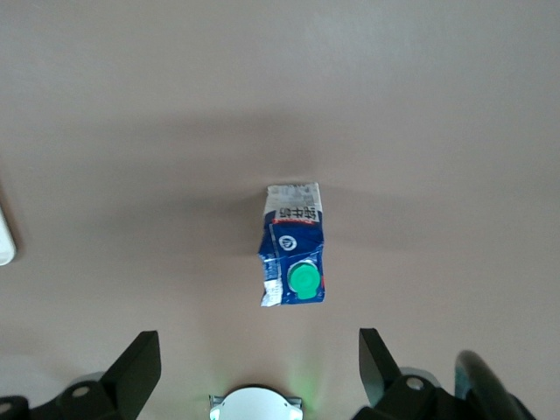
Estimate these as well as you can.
Prompt: Teleop here, how wide is the cap so I can set the jaws? No need to be exact.
Response: 3 centimeters

Prompt: What is the depth value of the cap? No need to be exact.
Response: 34 centimeters

